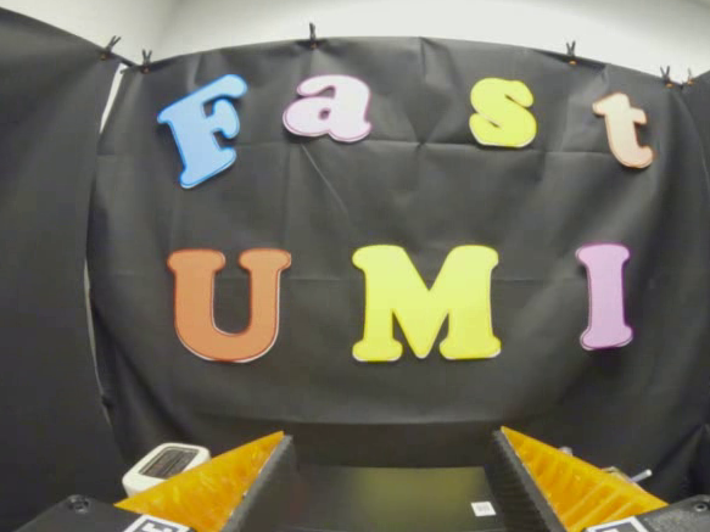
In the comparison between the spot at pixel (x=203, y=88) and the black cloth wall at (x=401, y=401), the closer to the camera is the black cloth wall at (x=401, y=401).
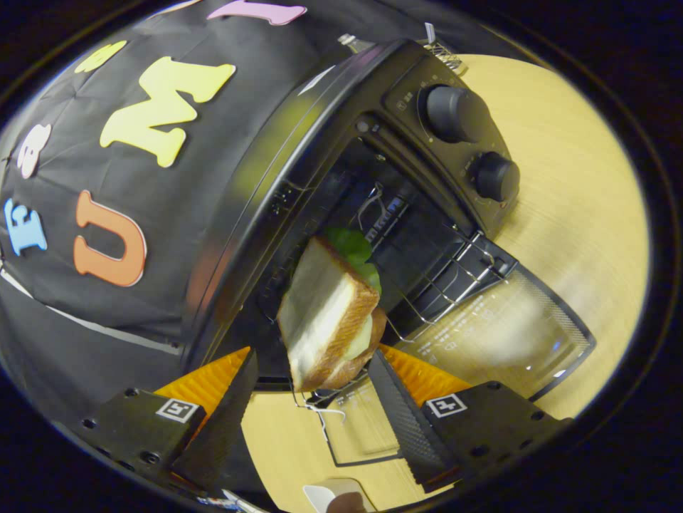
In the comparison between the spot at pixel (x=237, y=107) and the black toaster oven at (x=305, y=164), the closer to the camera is the black toaster oven at (x=305, y=164).
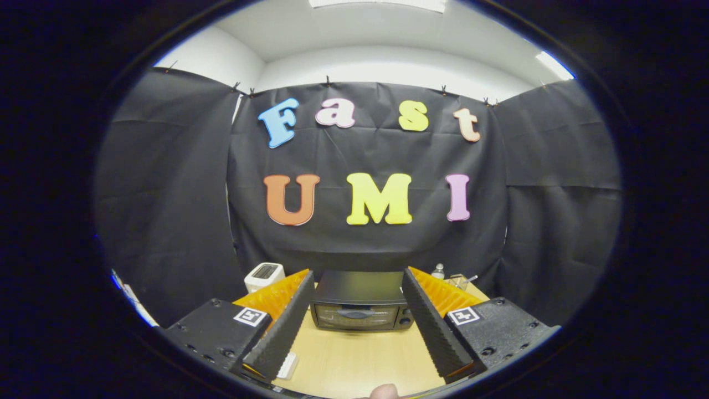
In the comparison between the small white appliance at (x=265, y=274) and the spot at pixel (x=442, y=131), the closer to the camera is the small white appliance at (x=265, y=274).
